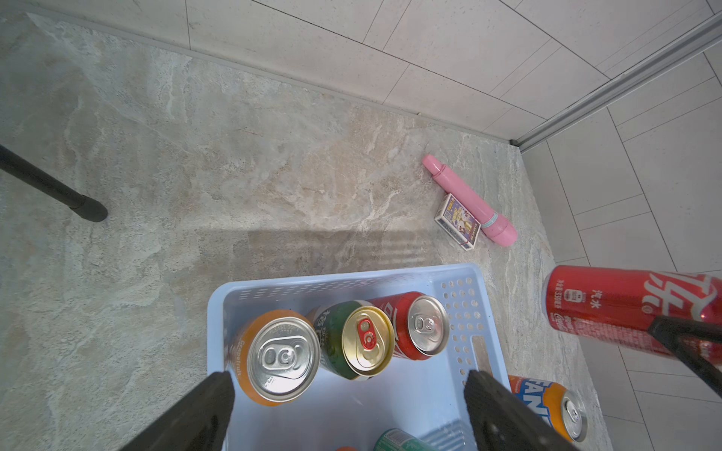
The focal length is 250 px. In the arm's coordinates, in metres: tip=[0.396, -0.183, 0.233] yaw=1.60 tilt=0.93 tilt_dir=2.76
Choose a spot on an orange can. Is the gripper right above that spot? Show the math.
Orange can: pixel (274, 354)
Going straight down, the gripper lands at: (284, 359)
Gap right in the image ~ -0.008 m
Gap up in the image ~ 0.003 m
Image right, in the arm's axes = (cos(yaw), sin(yaw)) = (cos(1.60), sin(1.60)) = (-0.029, 1.000)
Image up, in the arm's axes = (-sin(yaw), cos(yaw)) = (-1.000, -0.029)
Move = gap right * image right + gap up * image up = -0.008 * (-0.029, 1.000) + 0.003 * (-1.000, -0.029) = (-0.003, -0.008) m
New position = tip + move = (0.396, -0.183) + (-0.003, -0.008) = (0.393, -0.191) m
Distance to move = sqrt((-0.003)**2 + (-0.008)**2) = 0.009 m
Lined up (within 0.02 m)? 0.009 < 0.02, so yes
